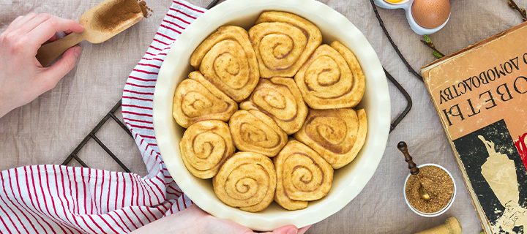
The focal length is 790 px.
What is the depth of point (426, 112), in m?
0.963
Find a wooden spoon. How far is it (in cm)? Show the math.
Position in the image: (413, 170)
Edges: (400, 142), (427, 200)
Apparent size = √((427 − 400)² + (200 − 142)²) = 64 px
Actual size ≈ 7.4 cm
Depth = focal length × actual size / apparent size = 790 × 7.4 / 64 = 91.3 cm
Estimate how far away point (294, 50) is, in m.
0.825
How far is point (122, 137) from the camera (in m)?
0.958
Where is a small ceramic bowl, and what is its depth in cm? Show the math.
Position in the image: (435, 213)
Edges: (419, 215), (446, 169)
Apparent size = √((446 − 419)² + (215 − 169)²) = 53 px
Actual size ≈ 6.3 cm
Depth = focal length × actual size / apparent size = 790 × 6.3 / 53 = 93.9 cm
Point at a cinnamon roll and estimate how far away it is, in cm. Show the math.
Position in the image: (228, 61)
Edges: (212, 34), (247, 96)
Apparent size = √((247 − 212)² + (96 − 34)²) = 71 px
Actual size ≈ 7.4 cm
Depth = focal length × actual size / apparent size = 790 × 7.4 / 71 = 82.3 cm
